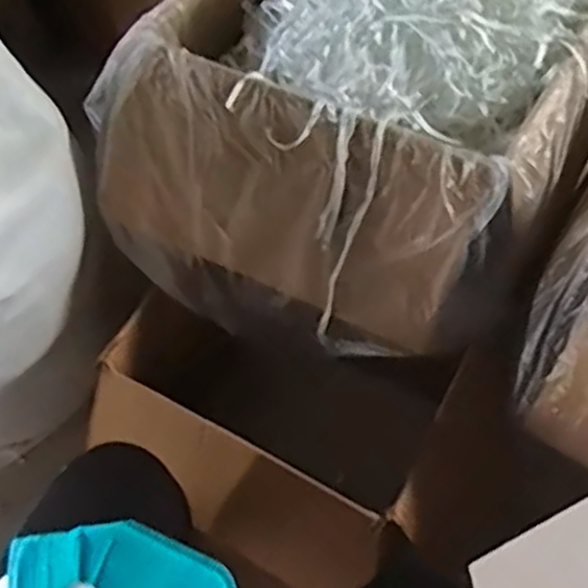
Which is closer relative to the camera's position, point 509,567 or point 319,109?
point 509,567

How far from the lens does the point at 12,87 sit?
2.243 feet

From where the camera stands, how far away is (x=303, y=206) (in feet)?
2.487

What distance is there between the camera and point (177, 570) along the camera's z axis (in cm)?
38.2

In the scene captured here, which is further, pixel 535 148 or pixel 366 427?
pixel 366 427

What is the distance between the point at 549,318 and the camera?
2.324ft

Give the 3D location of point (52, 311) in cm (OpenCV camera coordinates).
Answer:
(-26.7, 1.9, 84.7)

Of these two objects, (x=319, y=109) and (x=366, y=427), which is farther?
(x=366, y=427)

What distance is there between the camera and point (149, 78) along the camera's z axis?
78.8 centimetres

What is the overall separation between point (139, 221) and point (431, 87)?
34.6 cm

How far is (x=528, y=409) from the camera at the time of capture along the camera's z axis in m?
0.738

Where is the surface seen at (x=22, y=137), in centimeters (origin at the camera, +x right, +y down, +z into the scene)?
(-25.1, -14.5, 70.1)

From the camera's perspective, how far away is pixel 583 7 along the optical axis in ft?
2.693

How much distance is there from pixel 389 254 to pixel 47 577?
1.503 feet

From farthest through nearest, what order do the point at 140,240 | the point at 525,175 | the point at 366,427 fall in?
1. the point at 366,427
2. the point at 140,240
3. the point at 525,175

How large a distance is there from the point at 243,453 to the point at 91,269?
1.318ft

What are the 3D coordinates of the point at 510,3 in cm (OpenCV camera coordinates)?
(22.4, -30.0, 76.4)

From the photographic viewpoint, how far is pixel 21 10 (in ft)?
4.656

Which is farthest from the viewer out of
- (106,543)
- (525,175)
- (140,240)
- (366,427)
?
(366,427)

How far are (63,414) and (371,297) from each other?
23.15 inches

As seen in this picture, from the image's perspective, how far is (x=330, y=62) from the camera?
77.8 cm

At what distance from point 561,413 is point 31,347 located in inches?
22.31

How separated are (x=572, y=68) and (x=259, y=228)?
37.2 centimetres
